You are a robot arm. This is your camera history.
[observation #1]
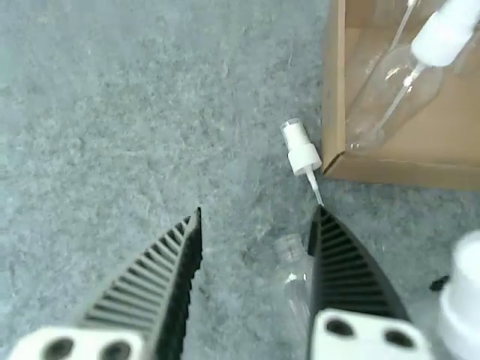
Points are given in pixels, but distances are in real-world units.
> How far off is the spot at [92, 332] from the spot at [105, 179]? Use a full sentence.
Measured point to point, the spot at [105, 179] and the spot at [92, 332] are 213 millimeters apart.
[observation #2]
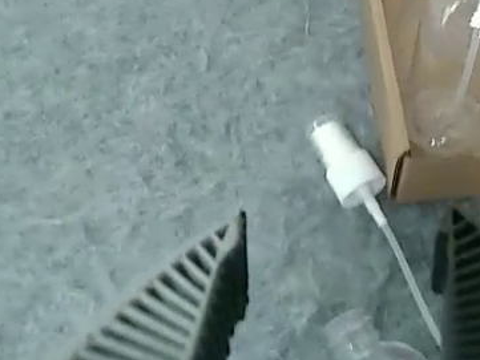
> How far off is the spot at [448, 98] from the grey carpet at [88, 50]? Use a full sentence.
Going straight from the grey carpet at [88, 50] to the spot at [448, 98] covers 185 millimeters.
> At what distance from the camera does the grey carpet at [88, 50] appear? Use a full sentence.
Looking through the camera, the grey carpet at [88, 50] is about 320 millimeters away.
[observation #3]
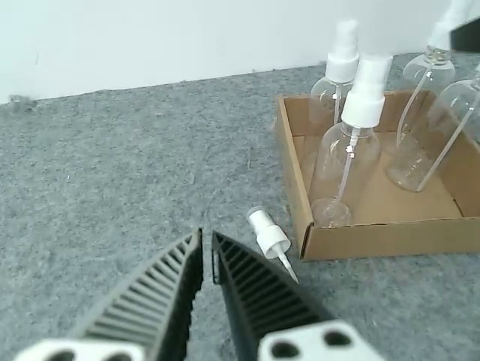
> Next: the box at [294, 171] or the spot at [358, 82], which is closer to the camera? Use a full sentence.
Checking the box at [294, 171] against the spot at [358, 82], the one with less depth is the spot at [358, 82].
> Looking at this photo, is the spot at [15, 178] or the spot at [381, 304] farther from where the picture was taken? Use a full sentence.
Of the spot at [15, 178] and the spot at [381, 304], the one sitting further away is the spot at [15, 178].
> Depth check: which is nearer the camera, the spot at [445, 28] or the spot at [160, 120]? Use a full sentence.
In this photo, of the spot at [445, 28] and the spot at [160, 120], the one closer to the camera is the spot at [445, 28].
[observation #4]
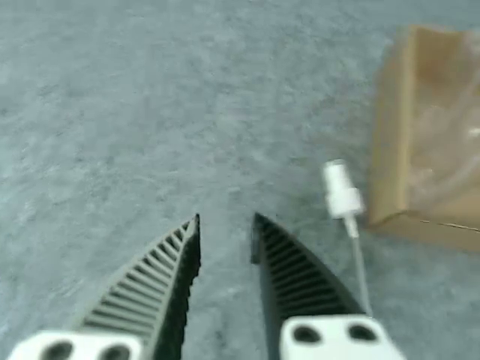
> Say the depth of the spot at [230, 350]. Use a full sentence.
The depth of the spot at [230, 350] is 217 millimeters.
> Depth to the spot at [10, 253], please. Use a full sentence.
In this image, the depth of the spot at [10, 253] is roughly 239 millimeters.
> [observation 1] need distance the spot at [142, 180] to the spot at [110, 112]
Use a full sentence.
Going straight from the spot at [142, 180] to the spot at [110, 112] covers 70 millimeters.
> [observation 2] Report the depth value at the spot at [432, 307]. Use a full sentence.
The range from the camera to the spot at [432, 307] is 240 millimeters.
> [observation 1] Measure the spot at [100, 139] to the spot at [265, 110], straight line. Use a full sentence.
A straight line from the spot at [100, 139] to the spot at [265, 110] would be 140 millimeters long.
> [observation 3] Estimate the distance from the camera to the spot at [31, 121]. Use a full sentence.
The distance between the camera and the spot at [31, 121] comes out to 392 millimeters.
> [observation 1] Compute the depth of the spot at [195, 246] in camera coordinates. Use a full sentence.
The distance from the camera to the spot at [195, 246] is 124 millimeters.
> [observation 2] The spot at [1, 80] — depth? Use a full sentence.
The spot at [1, 80] is at a depth of 321 millimeters.
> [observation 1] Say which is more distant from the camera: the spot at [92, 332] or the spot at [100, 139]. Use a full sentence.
Of the spot at [92, 332] and the spot at [100, 139], the more remote from the camera is the spot at [100, 139].
